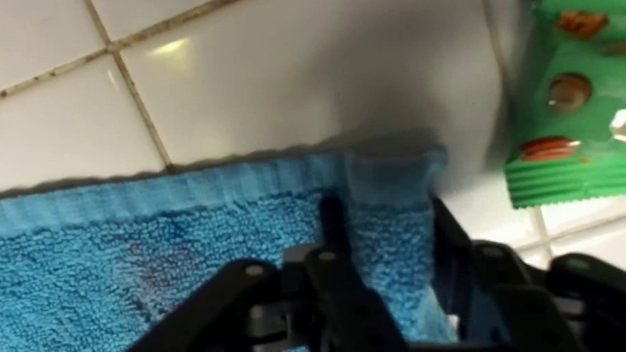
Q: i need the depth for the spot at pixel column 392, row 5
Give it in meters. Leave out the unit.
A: 0.151
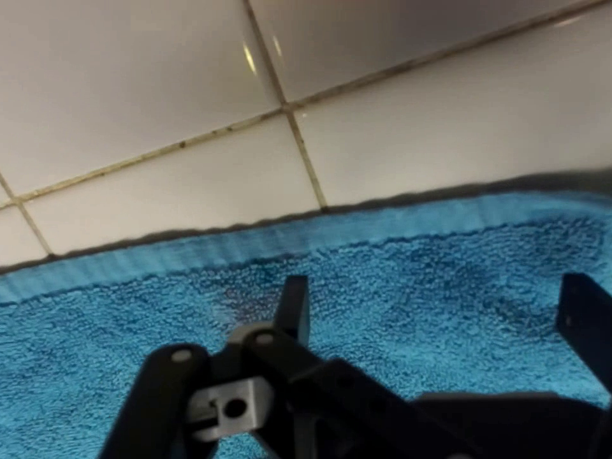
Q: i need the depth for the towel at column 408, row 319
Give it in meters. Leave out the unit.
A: 0.185
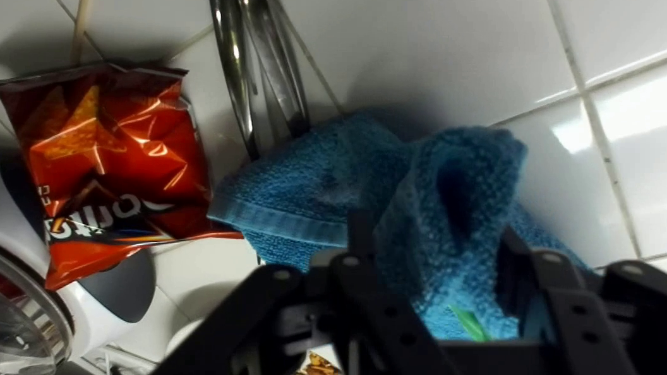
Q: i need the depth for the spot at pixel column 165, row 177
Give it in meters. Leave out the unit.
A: 0.275
